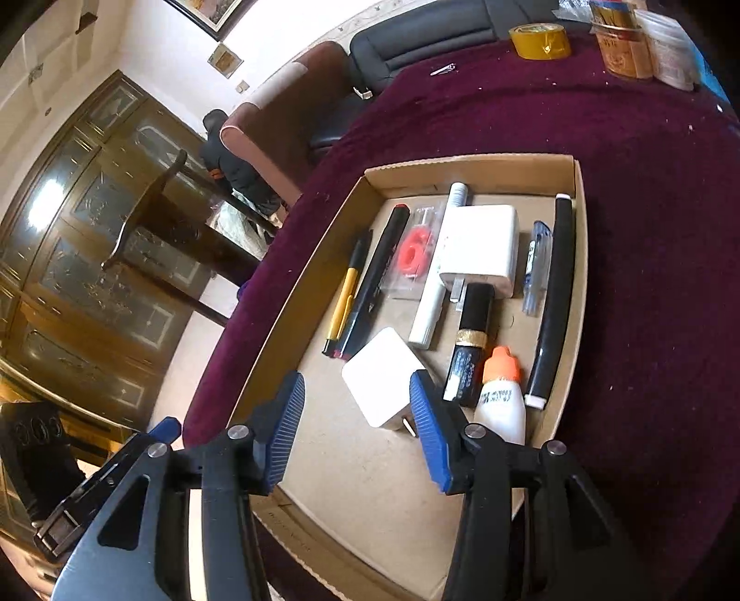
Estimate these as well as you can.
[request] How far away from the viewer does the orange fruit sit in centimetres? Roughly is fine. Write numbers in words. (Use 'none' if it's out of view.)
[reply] none
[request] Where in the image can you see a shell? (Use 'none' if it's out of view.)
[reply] none
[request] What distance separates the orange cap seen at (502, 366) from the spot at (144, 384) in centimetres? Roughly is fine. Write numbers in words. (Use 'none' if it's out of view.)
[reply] Three hundred forty centimetres.
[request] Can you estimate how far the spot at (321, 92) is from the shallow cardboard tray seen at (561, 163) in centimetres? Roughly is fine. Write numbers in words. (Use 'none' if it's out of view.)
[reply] One hundred fifty-one centimetres.
